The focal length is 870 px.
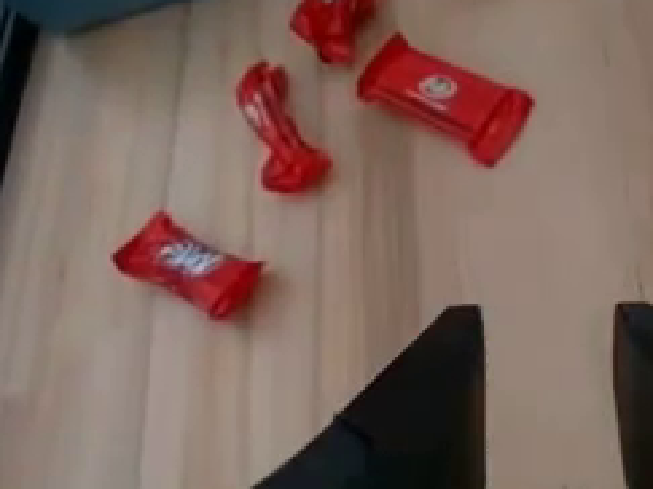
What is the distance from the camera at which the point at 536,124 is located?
0.376 metres

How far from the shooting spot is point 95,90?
0.559 meters

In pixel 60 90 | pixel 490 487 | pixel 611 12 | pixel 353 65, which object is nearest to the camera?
pixel 490 487

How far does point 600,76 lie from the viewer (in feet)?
1.211

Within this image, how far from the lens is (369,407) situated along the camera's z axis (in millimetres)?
78

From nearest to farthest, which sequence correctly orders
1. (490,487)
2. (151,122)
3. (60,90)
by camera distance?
(490,487)
(151,122)
(60,90)

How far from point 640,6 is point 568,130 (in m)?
0.069

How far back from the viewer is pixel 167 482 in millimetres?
398

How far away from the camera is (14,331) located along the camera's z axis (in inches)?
19.54

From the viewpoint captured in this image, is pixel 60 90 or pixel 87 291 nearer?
pixel 87 291

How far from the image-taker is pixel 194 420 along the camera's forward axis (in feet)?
1.329

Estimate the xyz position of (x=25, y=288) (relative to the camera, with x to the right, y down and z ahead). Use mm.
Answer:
(-162, 23, 508)

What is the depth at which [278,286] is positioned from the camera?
414mm

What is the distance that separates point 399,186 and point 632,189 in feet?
0.359

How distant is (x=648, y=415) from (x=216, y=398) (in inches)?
13.08

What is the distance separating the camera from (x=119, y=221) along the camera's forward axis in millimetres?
492

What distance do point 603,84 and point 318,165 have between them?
139 mm

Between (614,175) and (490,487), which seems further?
(614,175)

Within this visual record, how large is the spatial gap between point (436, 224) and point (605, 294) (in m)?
0.085

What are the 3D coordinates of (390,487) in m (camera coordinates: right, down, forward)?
(0.005, 0.017, 0.063)

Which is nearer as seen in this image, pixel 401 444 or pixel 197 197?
pixel 401 444

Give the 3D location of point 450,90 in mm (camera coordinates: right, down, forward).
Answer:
(58, -72, 397)
